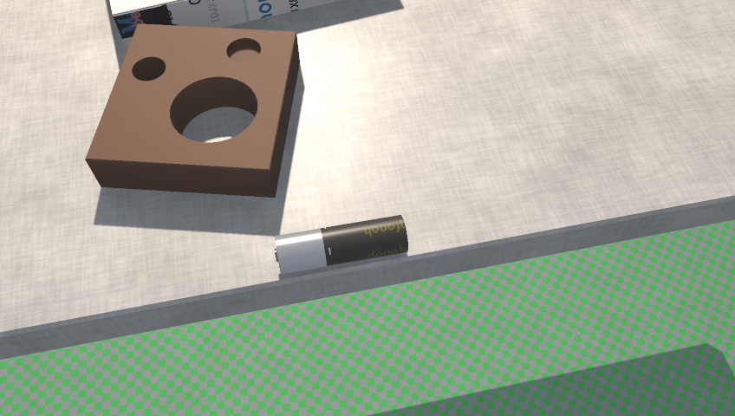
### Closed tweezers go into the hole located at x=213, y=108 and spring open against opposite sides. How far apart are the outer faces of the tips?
5.2 cm

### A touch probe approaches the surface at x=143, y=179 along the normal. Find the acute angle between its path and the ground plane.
0°

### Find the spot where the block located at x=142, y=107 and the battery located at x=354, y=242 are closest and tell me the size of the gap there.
3.4 cm

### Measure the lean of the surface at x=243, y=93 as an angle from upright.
0°

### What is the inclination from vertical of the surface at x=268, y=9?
0°

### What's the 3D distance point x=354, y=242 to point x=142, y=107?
15.5 cm

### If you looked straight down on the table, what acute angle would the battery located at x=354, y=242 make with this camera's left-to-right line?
11°

